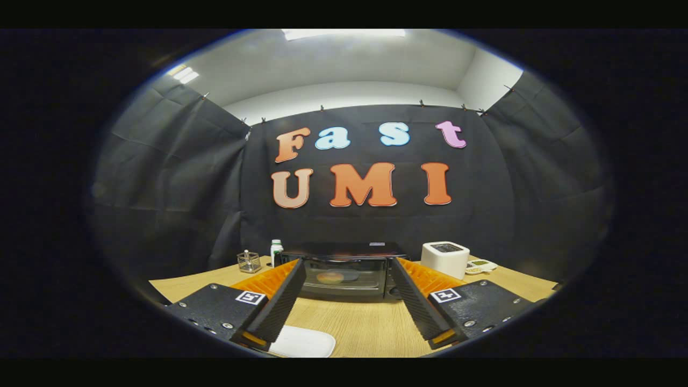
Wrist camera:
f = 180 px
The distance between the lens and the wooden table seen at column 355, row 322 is 30.5 centimetres.
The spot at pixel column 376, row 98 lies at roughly 145.2 centimetres from the camera.
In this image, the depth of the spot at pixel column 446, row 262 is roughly 42.8 centimetres.
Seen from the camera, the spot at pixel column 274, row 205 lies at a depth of 101.6 centimetres.
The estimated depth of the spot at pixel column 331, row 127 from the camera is 99.5 centimetres.
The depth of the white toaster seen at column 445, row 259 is 43.3 centimetres.
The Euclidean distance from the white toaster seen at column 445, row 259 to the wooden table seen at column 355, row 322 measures 32.0 centimetres.
